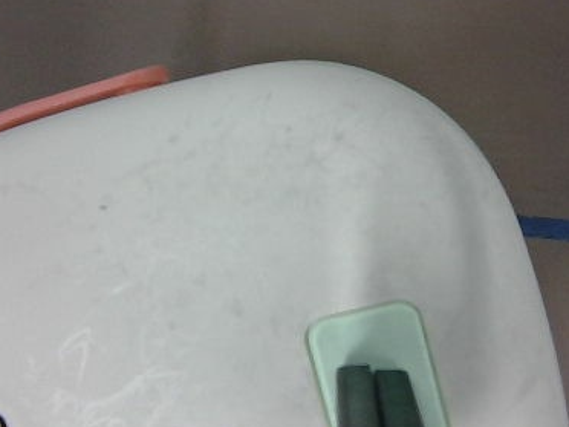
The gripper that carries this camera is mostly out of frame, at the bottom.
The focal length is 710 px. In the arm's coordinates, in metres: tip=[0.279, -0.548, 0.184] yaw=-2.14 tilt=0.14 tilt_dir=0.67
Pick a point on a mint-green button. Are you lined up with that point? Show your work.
Mint-green button: at (357, 342)
Going straight down, the gripper lands at: (397, 255)
Error right in the image ~ -0.004 m
Error up in the image ~ 0.017 m (measured parallel to the ground, though from here the point appears below the landing spot)
Image right, in the arm's axes = (cos(yaw), sin(yaw)) = (cos(-2.14), sin(-2.14)) = (-0.539, -0.842)
Image up, in the arm's axes = (-sin(yaw), cos(yaw)) = (0.842, -0.539)
Move = error right * image right + error up * image up = -0.004 * (-0.539, -0.842) + 0.017 * (0.842, -0.539) = (0.016, -0.006) m
Goal = tip + move = (0.279, -0.548) + (0.016, -0.006) = (0.295, -0.554) m
Length of the move = sqrt(0.016**2 + (-0.006)**2) = 0.017 m
Lined up (within 0.02 m)? 0.017 < 0.02, so yes
